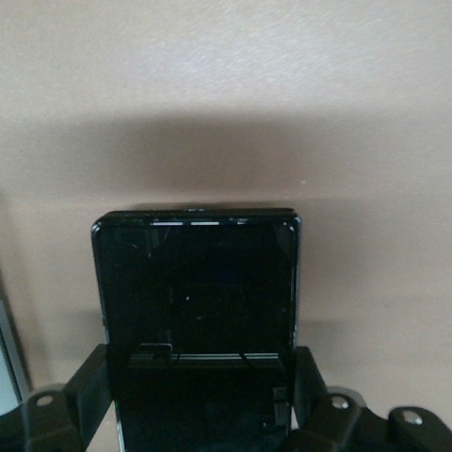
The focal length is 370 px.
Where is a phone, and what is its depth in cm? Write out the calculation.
Position in the image: (197, 284)
Edges: (105, 330), (295, 330)
Span in the image = 295 - 105 = 190 px
Actual span ≈ 6.8 cm
Distance from the camera = focal length * actual span / span in the image = 370 * 6.8 / 190 = 13.2 cm
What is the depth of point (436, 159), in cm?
13.9
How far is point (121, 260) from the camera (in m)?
0.124
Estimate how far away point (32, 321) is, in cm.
17.1
